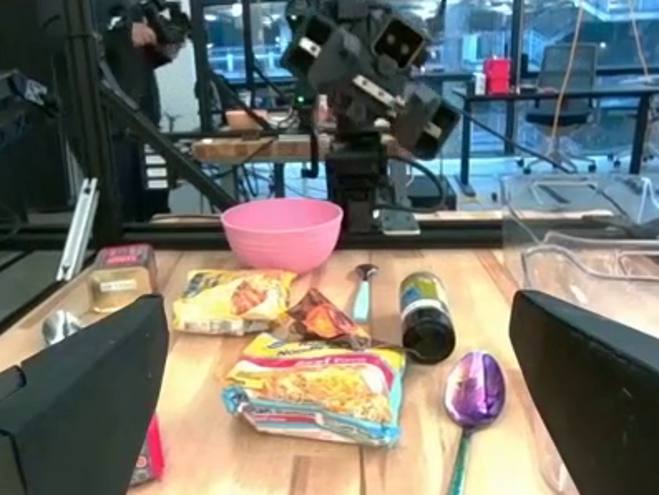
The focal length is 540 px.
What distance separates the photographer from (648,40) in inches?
164.98

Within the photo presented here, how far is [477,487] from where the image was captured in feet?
1.107

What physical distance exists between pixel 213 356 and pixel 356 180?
0.337m

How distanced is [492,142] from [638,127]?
1.140 metres

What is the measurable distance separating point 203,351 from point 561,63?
4467 mm

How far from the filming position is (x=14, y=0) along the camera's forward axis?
10.319ft

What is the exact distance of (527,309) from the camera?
115mm

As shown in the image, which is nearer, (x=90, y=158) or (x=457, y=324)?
(x=457, y=324)

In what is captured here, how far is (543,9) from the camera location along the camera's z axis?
413.6 centimetres

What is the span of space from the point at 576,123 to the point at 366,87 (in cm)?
449.7

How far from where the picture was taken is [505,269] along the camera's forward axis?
67.4 centimetres

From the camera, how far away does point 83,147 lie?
72.1 cm

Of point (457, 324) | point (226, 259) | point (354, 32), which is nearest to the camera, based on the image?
point (457, 324)

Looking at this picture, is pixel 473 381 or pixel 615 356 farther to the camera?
pixel 473 381

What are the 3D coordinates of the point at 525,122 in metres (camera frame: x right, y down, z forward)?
(1.608, -1.035, 4.510)

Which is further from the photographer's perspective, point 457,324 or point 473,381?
point 457,324

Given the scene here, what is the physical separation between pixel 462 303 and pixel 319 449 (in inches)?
10.68

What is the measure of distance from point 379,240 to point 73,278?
401 millimetres

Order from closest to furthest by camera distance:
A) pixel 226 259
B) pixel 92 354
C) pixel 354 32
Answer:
pixel 92 354 < pixel 354 32 < pixel 226 259

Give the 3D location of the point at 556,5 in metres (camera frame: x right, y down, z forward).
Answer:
(1.725, -1.838, 4.127)

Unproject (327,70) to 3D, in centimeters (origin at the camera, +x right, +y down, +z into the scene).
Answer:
(-0.2, -16.8, 51.0)

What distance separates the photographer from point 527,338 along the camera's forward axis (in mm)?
116

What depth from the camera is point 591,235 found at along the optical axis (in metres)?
0.733
